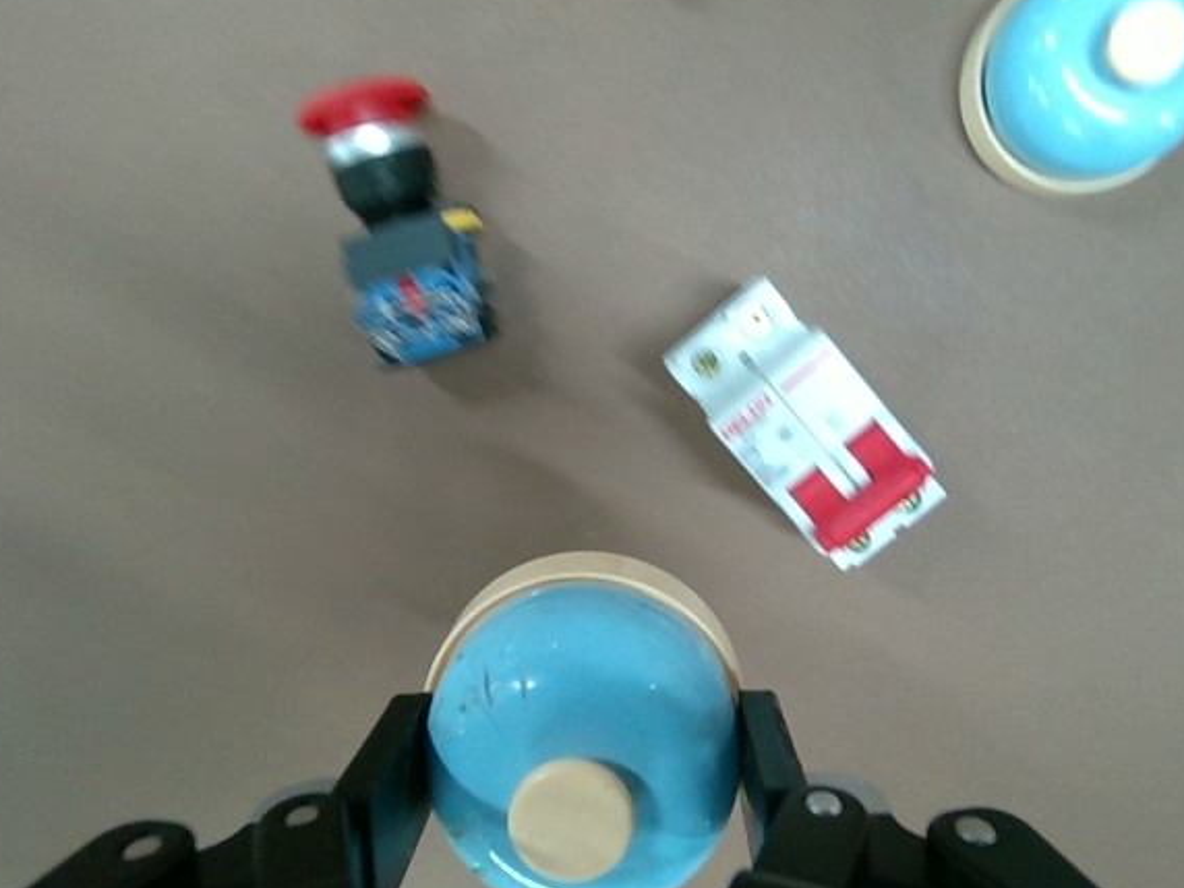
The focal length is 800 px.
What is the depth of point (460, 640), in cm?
15.8
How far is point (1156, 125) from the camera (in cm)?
20.4
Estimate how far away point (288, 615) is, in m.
0.28
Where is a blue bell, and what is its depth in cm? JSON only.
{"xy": [584, 766], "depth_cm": 12.7}
